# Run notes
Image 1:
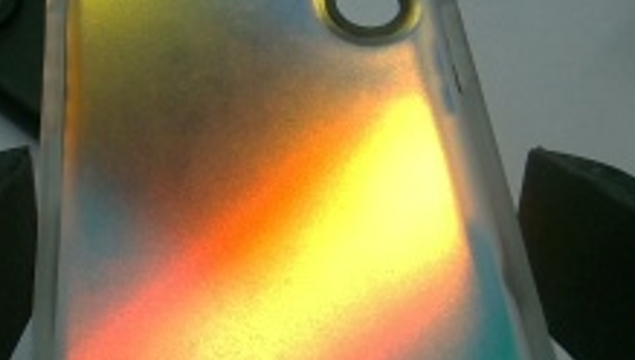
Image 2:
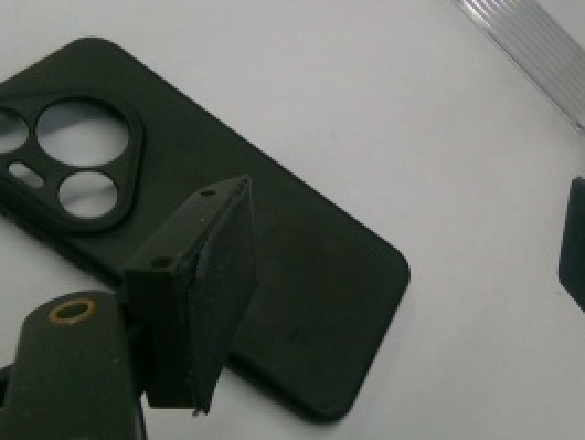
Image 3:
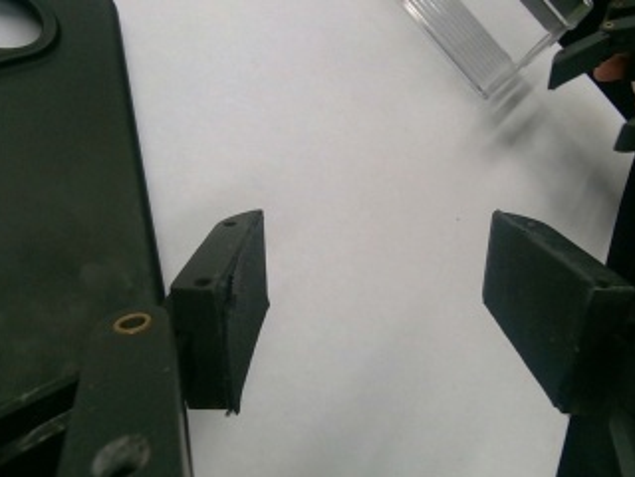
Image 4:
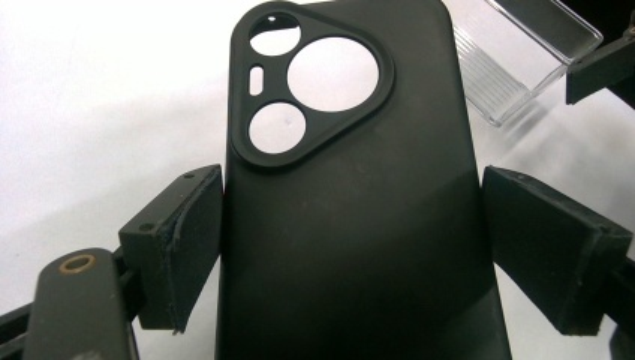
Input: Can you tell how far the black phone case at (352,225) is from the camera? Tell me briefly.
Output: 87 millimetres or so.
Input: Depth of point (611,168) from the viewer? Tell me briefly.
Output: Maybe 317 millimetres.
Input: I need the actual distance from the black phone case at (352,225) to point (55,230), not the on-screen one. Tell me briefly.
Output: I get 139 millimetres.
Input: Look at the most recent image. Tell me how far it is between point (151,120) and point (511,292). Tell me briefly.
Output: Straight line: 245 millimetres.
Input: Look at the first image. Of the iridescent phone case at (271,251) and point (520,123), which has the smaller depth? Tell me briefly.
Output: The iridescent phone case at (271,251) is closest.
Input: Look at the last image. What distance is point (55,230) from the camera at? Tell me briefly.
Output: I'd say 145 millimetres.
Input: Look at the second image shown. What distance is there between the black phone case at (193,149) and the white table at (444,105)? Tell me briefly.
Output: roughly 153 millimetres
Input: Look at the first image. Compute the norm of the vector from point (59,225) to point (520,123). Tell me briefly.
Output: Best guess: 190 millimetres.
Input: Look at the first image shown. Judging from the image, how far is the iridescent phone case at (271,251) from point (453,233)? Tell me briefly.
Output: That's roughly 25 millimetres.
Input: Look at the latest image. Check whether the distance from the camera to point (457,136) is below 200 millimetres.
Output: yes
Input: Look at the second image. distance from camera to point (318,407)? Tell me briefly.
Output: Its depth is about 162 millimetres.
